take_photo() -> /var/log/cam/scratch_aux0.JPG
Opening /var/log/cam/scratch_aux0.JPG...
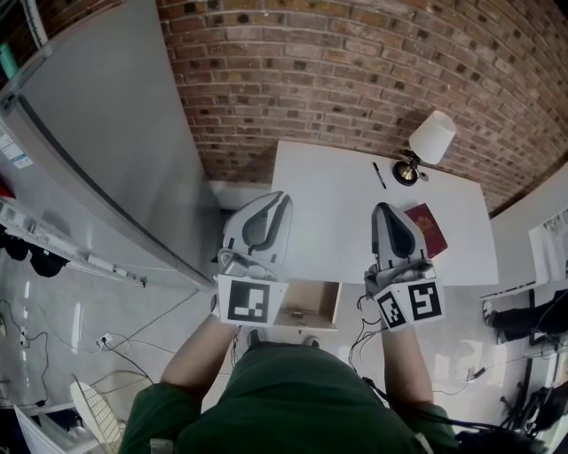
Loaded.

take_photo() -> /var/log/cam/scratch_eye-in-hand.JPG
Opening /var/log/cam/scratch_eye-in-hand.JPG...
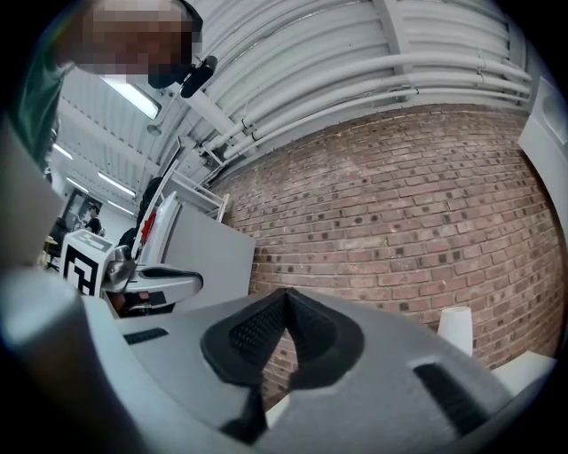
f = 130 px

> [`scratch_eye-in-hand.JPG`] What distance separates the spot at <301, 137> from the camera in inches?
47.5
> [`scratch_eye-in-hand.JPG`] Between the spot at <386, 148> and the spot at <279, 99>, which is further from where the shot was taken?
spot at <279, 99>
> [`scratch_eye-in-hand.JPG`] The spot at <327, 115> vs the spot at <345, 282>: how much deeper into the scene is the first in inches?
17.8
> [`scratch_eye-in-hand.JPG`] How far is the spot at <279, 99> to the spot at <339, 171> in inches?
31.8
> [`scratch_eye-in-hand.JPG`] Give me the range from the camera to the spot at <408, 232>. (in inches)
18.9
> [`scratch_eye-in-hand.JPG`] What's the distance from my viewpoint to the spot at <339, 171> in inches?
31.9
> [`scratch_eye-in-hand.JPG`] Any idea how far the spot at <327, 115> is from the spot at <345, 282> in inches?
52.8
